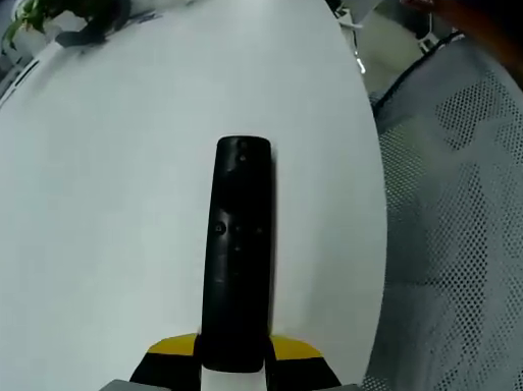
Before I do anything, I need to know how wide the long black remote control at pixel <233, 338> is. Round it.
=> 4 cm
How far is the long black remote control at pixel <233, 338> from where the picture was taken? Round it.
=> 11 cm
